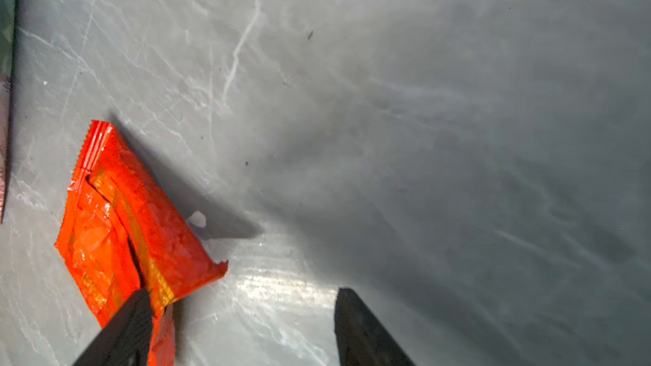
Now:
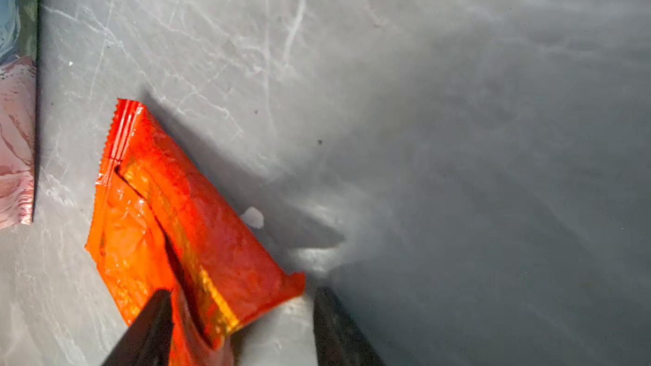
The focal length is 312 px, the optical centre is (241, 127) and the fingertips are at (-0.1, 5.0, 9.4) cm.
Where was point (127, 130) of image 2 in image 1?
[98, 145]
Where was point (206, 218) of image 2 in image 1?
[157, 219]
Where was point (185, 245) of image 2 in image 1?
[140, 240]
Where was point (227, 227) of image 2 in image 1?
[172, 226]
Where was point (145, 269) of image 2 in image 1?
[108, 262]
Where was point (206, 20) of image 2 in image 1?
[165, 62]
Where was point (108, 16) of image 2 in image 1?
[82, 47]
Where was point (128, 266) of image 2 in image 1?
[93, 259]
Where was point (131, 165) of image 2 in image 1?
[99, 175]
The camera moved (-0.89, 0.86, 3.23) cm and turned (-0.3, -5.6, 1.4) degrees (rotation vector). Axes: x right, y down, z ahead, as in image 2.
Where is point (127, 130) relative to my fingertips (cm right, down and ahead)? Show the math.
Same point in image 1: (98, 145)
Lens distortion: small
With the camera's turn undone = (98, 145) rotated by (0.3, 5.6, -1.4) degrees = (134, 146)
Disparity in y = 146 - 130 = 16 px
Pixels from centre = 146 - 127 = 19 px
Depth = (focal length * move down - pixels from centre * move ahead) / disparity = (312 * 0.86 - 19 * 3.23) / 16 = (268.32 - 61.37) / 16 = 206.95 / 16 = 12.9 cm
Right of the camera = (x - centre x) * depth / focal length = (127 - 241) * 12.9 / 312 = -4.7 cm
Down from the camera = (y - centre y) * depth / focal length = (130 - 127) * 12.9 / 312 = 0.1 cm
Offset = (right, down, depth) - fingertips = (-4.7, 0.1, 12.9) - (-0.1, 5.0, 9.4) = (-4.6, -4.9, 3.5) cm
Between the fingers? no
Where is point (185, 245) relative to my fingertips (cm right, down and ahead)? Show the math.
Same point in image 1: (140, 240)
Lens distortion: small
With the camera's turn undone = (140, 240) rotated by (0.3, 5.6, -1.4) degrees = (176, 237)
Disparity in x = 176 - 185 = -9 px, too small to triangulate
Depth by eye ≈ 10.0 cm
Right of the camera ≈ -1.8 cm
Down from the camera ≈ 3.5 cm
Offset = (right, down, depth) - fingertips = (-1.8, 3.5, 10.0) - (-0.1, 5.0, 9.4) = (-1.7, -1.5, 0.6) cm
Between the fingers? maybe
